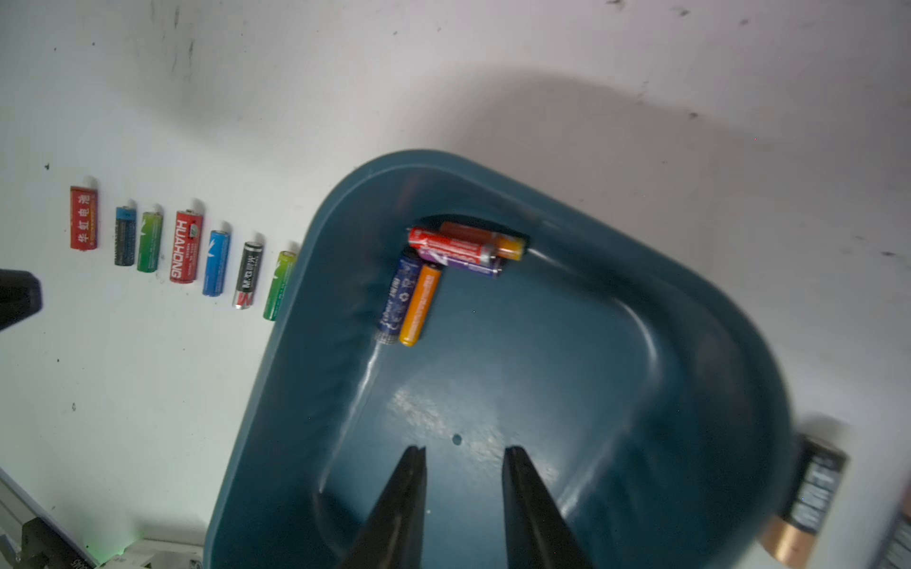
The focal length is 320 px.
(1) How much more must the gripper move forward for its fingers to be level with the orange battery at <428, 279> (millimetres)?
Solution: I'd say 87 mm.
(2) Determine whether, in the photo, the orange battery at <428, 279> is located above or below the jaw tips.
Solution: In the photo, the orange battery at <428, 279> is above the jaw tips.
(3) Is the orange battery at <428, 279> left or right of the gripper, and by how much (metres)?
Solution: About 0.015 m left, I think.
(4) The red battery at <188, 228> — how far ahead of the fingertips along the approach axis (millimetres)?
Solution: 144 mm forward.
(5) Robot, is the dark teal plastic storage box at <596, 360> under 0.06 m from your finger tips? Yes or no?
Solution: No
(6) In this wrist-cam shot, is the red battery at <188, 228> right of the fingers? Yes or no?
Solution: No
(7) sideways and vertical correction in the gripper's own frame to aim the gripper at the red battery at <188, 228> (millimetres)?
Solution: Shift 183 mm left and 23 mm up.
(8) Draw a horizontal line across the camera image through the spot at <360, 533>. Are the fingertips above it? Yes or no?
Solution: Yes.
